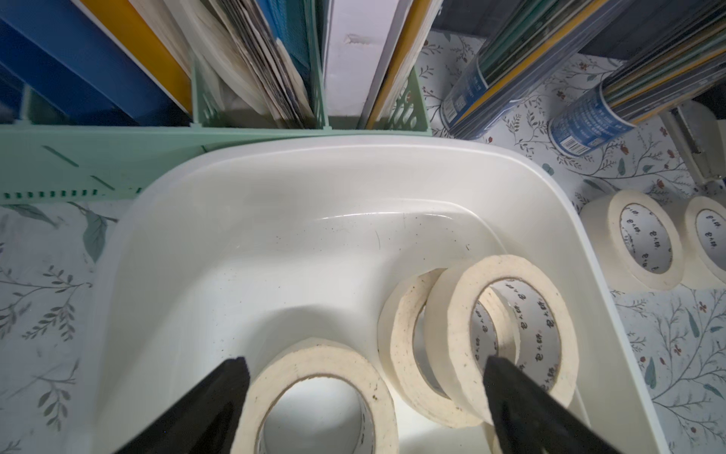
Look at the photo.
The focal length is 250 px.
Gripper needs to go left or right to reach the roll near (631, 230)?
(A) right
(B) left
(A) right
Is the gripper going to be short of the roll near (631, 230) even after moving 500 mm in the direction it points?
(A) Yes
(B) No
(B) No
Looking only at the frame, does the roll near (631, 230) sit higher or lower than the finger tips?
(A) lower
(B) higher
(B) higher
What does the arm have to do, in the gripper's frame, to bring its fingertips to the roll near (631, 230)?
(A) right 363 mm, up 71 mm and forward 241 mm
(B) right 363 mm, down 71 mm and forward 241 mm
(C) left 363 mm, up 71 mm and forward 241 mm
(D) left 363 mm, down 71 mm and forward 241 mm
(B) right 363 mm, down 71 mm and forward 241 mm
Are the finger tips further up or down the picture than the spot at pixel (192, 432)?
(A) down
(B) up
(B) up
